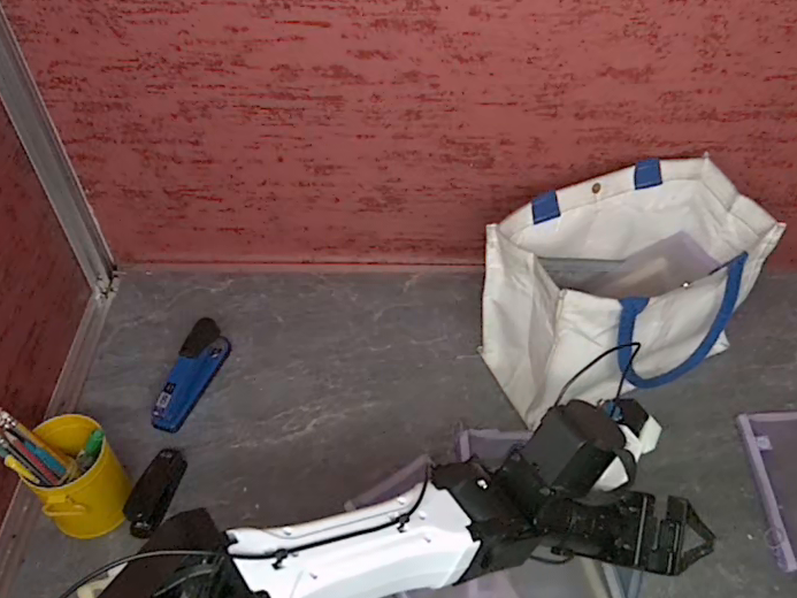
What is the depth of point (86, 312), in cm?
124.1
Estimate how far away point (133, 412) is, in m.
1.072
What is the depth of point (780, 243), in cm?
98.5
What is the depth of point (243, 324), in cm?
116.9
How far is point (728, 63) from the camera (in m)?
0.995
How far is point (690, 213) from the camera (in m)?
1.084
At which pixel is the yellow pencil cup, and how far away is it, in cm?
(92, 504), 90.3 cm
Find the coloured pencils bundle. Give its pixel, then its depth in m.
(15, 443), 0.853 m
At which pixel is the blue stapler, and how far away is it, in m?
(206, 349), 1.114 m
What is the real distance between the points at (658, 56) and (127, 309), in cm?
79.6
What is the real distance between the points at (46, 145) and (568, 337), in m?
0.711
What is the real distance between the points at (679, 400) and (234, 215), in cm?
67.1
